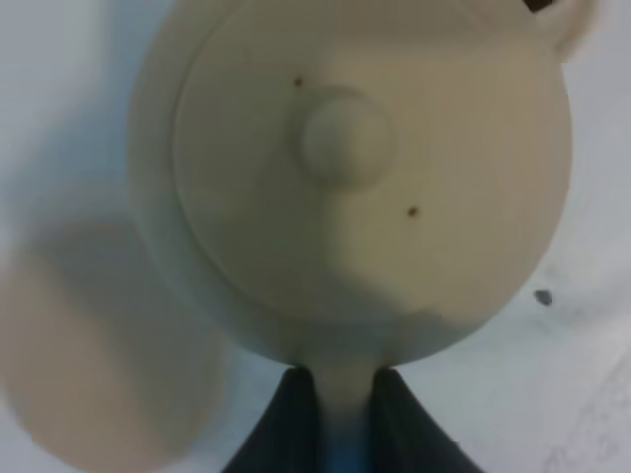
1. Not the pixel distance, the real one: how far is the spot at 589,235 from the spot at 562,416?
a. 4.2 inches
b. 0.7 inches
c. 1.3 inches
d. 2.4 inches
d
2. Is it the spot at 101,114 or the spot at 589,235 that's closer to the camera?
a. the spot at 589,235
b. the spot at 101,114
a
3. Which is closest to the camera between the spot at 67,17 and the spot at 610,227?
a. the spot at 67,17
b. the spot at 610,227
b
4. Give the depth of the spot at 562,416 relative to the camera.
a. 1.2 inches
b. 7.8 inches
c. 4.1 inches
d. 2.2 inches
b
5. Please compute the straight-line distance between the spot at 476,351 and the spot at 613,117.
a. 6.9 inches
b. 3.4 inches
b
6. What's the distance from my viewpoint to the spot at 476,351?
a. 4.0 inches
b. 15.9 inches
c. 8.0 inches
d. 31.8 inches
c
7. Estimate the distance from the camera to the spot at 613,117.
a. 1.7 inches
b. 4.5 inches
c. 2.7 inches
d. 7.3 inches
d
